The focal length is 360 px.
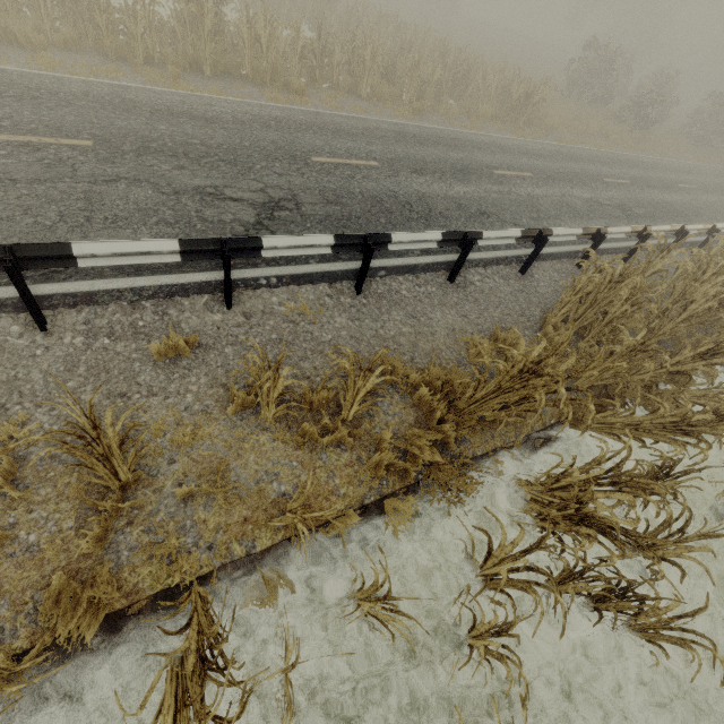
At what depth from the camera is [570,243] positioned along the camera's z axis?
9102 mm

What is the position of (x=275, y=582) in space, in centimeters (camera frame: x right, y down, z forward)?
(-79, 202, 332)

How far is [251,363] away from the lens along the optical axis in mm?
4371

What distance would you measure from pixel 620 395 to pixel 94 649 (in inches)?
286

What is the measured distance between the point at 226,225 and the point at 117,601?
507 centimetres

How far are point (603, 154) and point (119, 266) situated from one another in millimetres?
20550

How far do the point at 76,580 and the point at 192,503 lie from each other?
0.94 meters

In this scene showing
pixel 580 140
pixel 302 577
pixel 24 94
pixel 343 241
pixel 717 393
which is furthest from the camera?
pixel 580 140

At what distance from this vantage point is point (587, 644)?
164 inches

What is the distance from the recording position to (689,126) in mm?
26453

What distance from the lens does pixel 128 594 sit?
9.68 feet

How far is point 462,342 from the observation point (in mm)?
5820

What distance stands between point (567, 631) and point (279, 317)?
5259 mm

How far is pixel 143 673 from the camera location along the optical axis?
2.97 metres

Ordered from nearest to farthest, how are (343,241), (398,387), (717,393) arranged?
(398,387) → (343,241) → (717,393)

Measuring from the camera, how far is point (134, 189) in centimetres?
578

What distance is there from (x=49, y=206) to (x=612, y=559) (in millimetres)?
7998

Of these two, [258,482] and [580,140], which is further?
[580,140]

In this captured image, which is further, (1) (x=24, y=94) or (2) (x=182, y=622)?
(1) (x=24, y=94)

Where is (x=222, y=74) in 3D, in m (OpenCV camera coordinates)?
(-4.35, -8.96, 11.27)

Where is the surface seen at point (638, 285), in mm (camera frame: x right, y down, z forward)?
(4077, -1126, 5336)

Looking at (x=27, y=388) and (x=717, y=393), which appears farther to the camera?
(x=717, y=393)

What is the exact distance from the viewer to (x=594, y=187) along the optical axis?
494 inches
